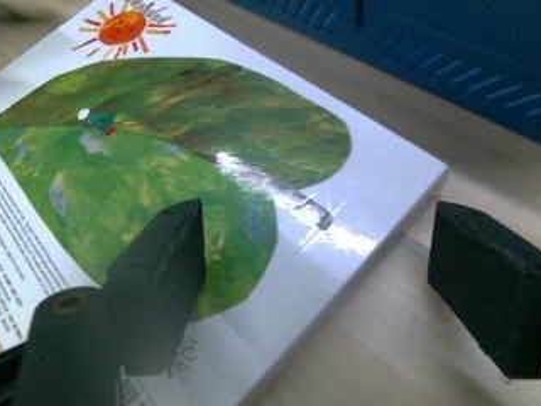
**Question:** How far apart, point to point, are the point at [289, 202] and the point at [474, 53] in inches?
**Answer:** 3.0 inches

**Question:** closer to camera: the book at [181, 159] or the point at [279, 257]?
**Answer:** The point at [279, 257]

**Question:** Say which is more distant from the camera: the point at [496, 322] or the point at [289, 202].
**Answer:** The point at [289, 202]

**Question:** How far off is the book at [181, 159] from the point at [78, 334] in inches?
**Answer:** 3.6 inches

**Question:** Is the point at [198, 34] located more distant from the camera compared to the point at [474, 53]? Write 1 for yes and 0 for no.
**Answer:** 1

